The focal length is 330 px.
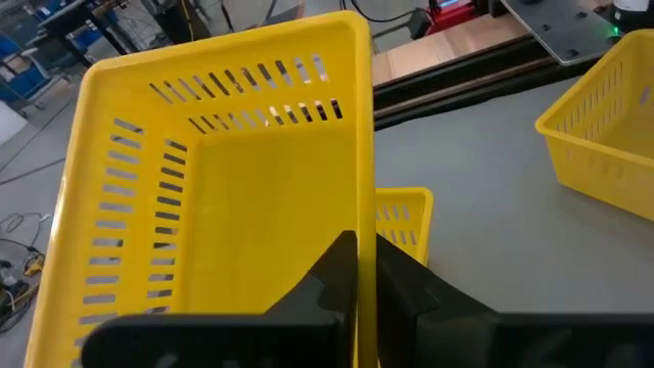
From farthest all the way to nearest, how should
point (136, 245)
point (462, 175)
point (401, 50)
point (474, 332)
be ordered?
point (401, 50) > point (462, 175) > point (136, 245) > point (474, 332)

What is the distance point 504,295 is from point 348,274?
165mm

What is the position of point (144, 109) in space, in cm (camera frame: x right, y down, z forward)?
(-8.9, -3.7, 15.8)

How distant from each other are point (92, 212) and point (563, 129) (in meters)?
0.27

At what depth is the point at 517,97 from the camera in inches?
11.51

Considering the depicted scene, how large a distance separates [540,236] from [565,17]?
9.46 inches

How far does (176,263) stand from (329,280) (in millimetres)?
123

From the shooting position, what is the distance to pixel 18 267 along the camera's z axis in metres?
2.34

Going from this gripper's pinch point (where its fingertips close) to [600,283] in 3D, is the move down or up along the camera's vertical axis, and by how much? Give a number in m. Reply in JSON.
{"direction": "down", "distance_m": 0.034}

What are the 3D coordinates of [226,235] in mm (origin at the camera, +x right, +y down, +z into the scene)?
(-52, 24, 167)

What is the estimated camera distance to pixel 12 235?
2.69 metres

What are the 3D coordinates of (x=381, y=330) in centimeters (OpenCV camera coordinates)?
(1.3, 3.5, 8.1)

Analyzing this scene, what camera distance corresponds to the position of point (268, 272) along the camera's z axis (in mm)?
156

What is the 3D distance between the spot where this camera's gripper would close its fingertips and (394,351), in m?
0.04

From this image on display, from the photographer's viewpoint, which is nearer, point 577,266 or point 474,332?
point 474,332

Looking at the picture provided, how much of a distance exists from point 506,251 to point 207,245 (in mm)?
182

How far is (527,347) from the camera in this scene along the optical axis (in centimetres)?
3.6

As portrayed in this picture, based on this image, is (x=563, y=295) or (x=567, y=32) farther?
(x=567, y=32)

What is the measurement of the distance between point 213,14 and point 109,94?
4.54 metres

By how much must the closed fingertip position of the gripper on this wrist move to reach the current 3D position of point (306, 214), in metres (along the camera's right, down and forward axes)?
(-0.021, -0.006, 0.049)

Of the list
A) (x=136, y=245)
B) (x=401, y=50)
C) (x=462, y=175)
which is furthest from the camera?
(x=401, y=50)

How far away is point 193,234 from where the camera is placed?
17.2cm

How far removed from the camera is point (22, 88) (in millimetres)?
3999

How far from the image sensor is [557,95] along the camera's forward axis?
277mm

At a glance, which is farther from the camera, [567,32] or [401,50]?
[401,50]

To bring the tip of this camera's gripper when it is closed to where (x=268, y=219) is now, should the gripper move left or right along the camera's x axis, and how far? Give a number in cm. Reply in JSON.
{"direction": "left", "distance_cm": 4.0}

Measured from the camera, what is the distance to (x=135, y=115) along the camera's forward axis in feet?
0.51
